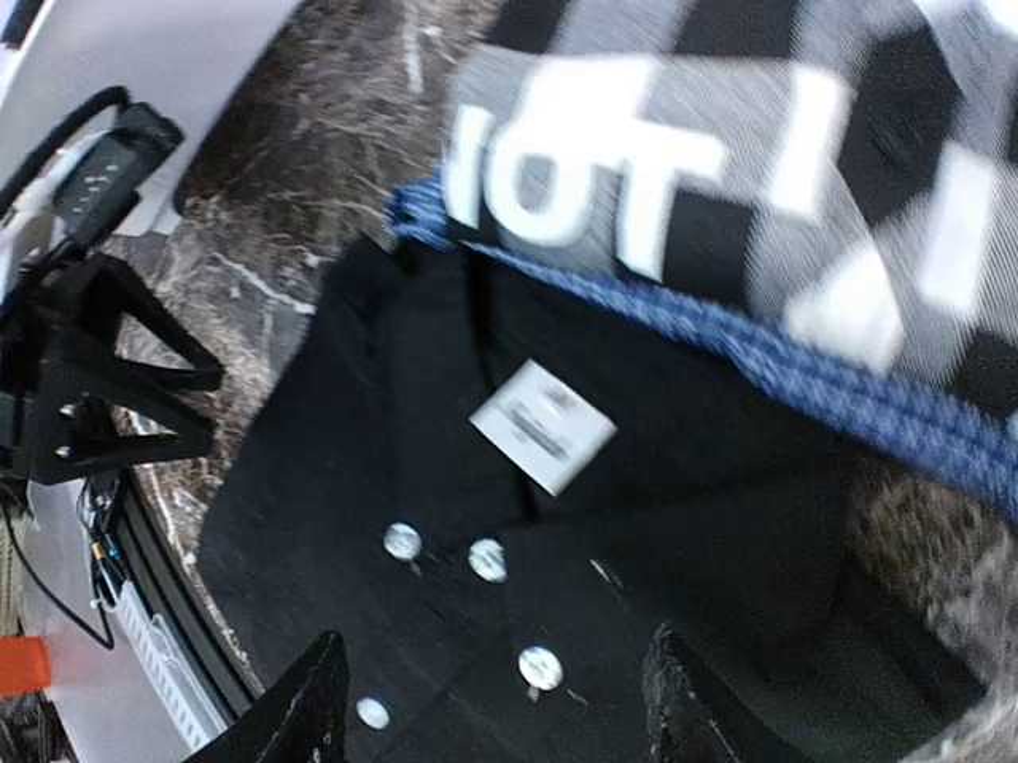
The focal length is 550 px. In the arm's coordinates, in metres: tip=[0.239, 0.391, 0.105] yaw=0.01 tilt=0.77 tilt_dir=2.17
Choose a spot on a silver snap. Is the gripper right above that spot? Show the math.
Silver snap: pixel (538, 666)
Going straight down, the gripper lands at: (588, 602)
Offset right in the picture ≈ -0.015 m
Offset up in the picture ≈ -0.021 m
Picture right, in the arm's axes = (cos(yaw), sin(yaw)) = (cos(0.01), sin(0.01)) = (1.000, 0.010)
Picture up, in the arm's axes = (-sin(yaw), cos(yaw)) = (-0.010, 1.000)
Move = offset right * picture right + offset up * picture up = -0.015 * (1.000, 0.010) + (-0.021) * (-0.010, 1.000) = (-0.015, -0.021) m
New position = tip + move = (0.239, 0.391) + (-0.015, -0.021) = (0.224, 0.370) m
Distance to move = sqrt((-0.015)^2 + (-0.021)^2) = 0.026 m
Lined up (within 0.02 m)? 0.026 >= 0.02, so no
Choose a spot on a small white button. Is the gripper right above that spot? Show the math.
Small white button: pixel (485, 557)
Going straight down, the gripper lands at: (588, 602)
Offset right in the picture ≈ -0.033 m
Offset up in the picture ≈ 0.011 m
Picture right, in the arm's axes = (cos(yaw), sin(yaw)) = (cos(0.01), sin(0.01)) = (1.000, 0.010)
Picture up, in the arm's axes = (-sin(yaw), cos(yaw)) = (-0.010, 1.000)
Move = offset right * picture right + offset up * picture up = -0.033 * (1.000, 0.010) + 0.011 * (-0.010, 1.000) = (-0.033, 0.011) m
New position = tip + move = (0.239, 0.391) + (-0.033, 0.011) = (0.206, 0.402) m
Distance to move = sqrt((-0.033)^2 + 0.011^2) = 0.035 m
Lined up (within 0.02 m)? 0.035 >= 0.02, so no
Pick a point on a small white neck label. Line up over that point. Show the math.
Small white neck label: pixel (535, 420)
Going straight down, the gripper lands at: (588, 602)
Offset right in the picture ≈ -0.016 m
Offset up in the picture ≈ 0.052 m
Picture right, in the arm's axes = (cos(yaw), sin(yaw)) = (cos(0.01), sin(0.01)) = (1.000, 0.010)
Picture up, in the arm's axes = (-sin(yaw), cos(yaw)) = (-0.010, 1.000)
Move = offset right * picture right + offset up * picture up = -0.016 * (1.000, 0.010) + 0.052 * (-0.010, 1.000) = (-0.017, 0.052) m
New position = tip + move = (0.239, 0.391) + (-0.017, 0.052) = (0.222, 0.443) m
Distance to move = sqrt((-0.017)^2 + 0.052^2) = 0.055 m
Already lined up (within 0.02 m)? 0.055 >= 0.02, so no
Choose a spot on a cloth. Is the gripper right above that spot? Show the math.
Cloth: pixel (702, 523)
Going straight down, the gripper lands at: (588, 602)
Offset right in the picture ≈ 0.031 m
Offset up in the picture ≈ 0.022 m
Picture right, in the arm's axes = (cos(yaw), sin(yaw)) = (cos(0.01), sin(0.01)) = (1.000, 0.010)
Picture up, in the arm's axes = (-sin(yaw), cos(yaw)) = (-0.010, 1.000)
Move = offset right * picture right + offset up * picture up = 0.031 * (1.000, 0.010) + 0.022 * (-0.010, 1.000) = (0.031, 0.022) m
New position = tip + move = (0.239, 0.391) + (0.031, 0.022) = (0.270, 0.413) m
Distance to move = sqrt(0.031^2 + 0.022^2) = 0.038 m
Lined up (within 0.02 m)? 0.038 >= 0.02, so no
